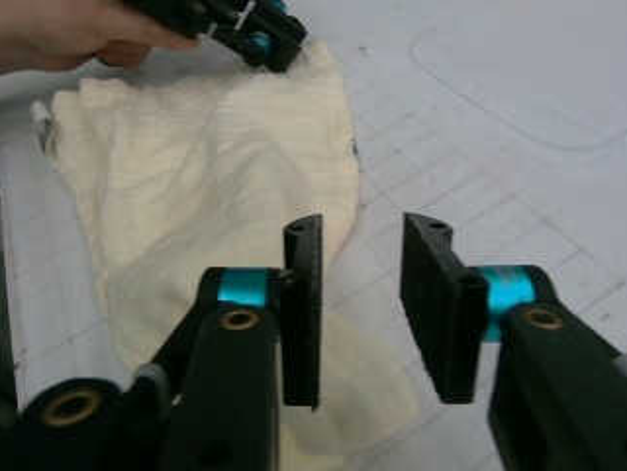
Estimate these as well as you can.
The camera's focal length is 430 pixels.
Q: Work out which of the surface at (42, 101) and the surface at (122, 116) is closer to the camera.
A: The surface at (122, 116)
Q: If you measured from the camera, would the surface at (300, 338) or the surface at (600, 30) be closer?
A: The surface at (300, 338)
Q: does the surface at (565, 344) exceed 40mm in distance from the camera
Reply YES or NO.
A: YES
